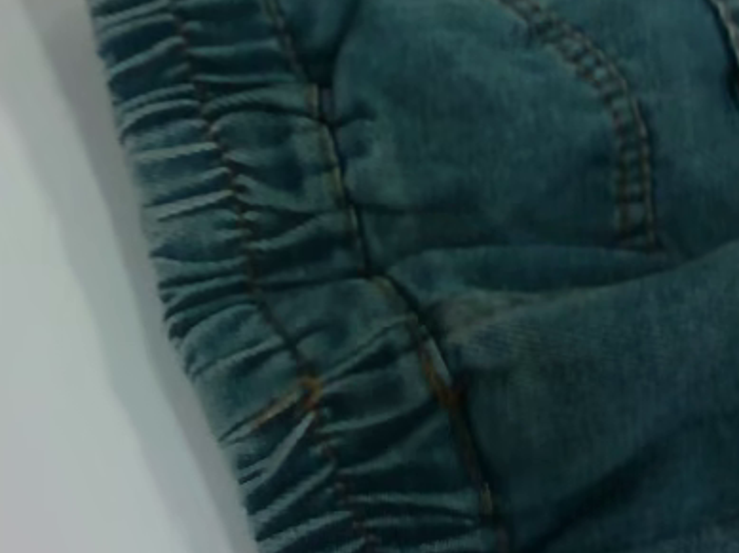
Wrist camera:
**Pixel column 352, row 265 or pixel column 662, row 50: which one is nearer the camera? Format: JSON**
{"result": "pixel column 352, row 265"}

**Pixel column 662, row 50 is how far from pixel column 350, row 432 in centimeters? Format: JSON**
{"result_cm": 12.0}

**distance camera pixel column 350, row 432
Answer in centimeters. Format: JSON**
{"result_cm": 20.2}

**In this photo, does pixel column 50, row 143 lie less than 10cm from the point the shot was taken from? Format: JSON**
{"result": false}

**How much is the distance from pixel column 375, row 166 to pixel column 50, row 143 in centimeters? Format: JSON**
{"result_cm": 6.6}

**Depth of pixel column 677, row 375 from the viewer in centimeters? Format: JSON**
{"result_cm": 21.4}

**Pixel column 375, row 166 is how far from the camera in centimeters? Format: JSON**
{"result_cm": 23.5}

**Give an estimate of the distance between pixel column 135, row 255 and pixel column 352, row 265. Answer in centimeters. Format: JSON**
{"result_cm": 4.2}

